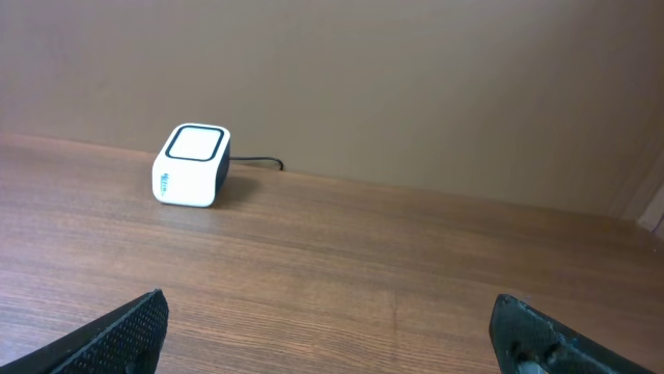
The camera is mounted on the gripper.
Tell me the sideways distance I'd have to cover to line up with the white barcode scanner near (x=190, y=167). Report lengths in cm.
The lateral shift required before the jaws line up with the white barcode scanner near (x=190, y=167) is 19.7 cm left.
Distance from the jaw tips to the white barcode scanner near (x=190, y=167) along the approach axis in cm?
The along-axis distance from the fingertips to the white barcode scanner near (x=190, y=167) works out to 36.5 cm.
